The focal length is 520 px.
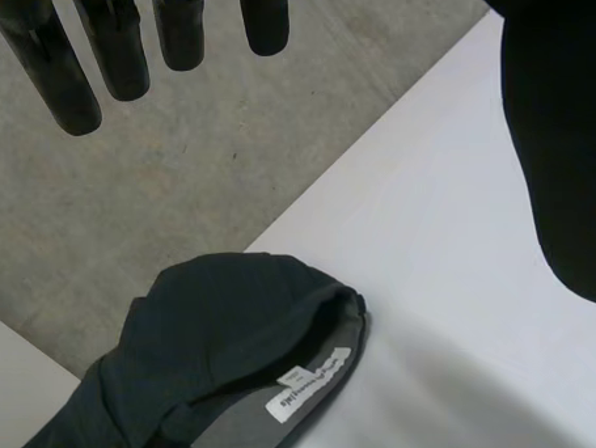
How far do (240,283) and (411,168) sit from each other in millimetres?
204

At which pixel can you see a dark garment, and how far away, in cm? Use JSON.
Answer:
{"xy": [214, 337], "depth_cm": 38.9}

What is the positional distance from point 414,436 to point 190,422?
148mm

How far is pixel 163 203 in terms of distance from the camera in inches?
26.00

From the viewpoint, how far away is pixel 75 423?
16.05 inches

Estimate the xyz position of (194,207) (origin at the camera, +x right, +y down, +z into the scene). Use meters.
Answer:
(-0.136, -0.021, 0.673)

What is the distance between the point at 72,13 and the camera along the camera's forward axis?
1.922 feet

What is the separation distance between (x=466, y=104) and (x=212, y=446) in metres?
0.407

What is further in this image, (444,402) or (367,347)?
(367,347)

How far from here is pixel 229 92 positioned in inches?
25.77

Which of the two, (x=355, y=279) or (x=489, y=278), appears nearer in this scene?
(x=489, y=278)

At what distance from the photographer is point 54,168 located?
617 millimetres

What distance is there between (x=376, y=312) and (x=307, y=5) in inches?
17.61

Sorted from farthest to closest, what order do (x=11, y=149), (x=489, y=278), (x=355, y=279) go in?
1. (x=11, y=149)
2. (x=355, y=279)
3. (x=489, y=278)

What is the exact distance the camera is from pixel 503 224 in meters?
0.342

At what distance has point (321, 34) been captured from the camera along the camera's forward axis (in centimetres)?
67.1

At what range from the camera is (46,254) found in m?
0.635

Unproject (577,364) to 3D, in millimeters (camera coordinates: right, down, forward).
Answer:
(127, 64, 233)
